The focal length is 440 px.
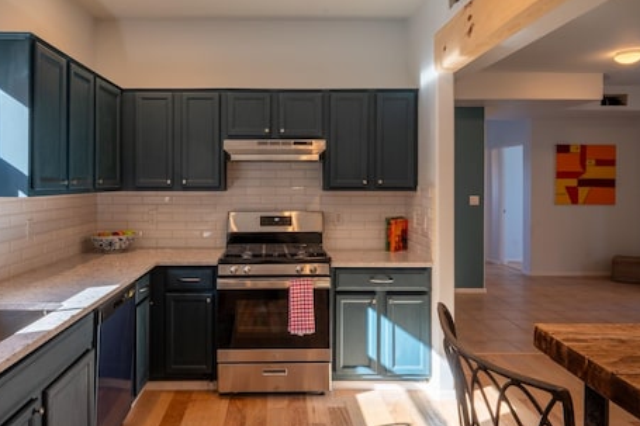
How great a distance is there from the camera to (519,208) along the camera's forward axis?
841 centimetres

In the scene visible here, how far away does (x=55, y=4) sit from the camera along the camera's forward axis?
2.83m

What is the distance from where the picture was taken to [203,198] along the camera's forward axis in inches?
147

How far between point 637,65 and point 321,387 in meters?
5.18

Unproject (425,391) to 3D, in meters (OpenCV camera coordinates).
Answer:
(0.74, 1.27, 3.37)

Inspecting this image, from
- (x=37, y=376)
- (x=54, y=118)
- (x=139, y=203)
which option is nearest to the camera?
(x=37, y=376)

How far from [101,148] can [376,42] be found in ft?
7.95

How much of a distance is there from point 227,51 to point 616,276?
21.9 feet

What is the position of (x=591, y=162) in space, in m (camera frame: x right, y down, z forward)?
(4.19, -0.82, 7.34)

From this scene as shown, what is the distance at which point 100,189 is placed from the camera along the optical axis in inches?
118

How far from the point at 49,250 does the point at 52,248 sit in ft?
0.14

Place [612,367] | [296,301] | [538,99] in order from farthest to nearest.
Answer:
[538,99] > [296,301] > [612,367]

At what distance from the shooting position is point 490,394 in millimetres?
3392

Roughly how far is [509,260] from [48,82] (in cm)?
825

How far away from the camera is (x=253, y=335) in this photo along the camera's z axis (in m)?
3.12

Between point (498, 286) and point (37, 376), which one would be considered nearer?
point (37, 376)

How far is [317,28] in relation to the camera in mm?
3734

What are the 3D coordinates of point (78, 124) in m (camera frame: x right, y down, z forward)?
(-1.53, -0.56, 2.59)

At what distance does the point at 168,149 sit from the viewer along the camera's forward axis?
3435 millimetres

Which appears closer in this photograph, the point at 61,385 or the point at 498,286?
the point at 61,385

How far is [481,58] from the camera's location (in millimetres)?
2917

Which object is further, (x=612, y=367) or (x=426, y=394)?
(x=426, y=394)

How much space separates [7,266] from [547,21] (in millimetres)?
3218
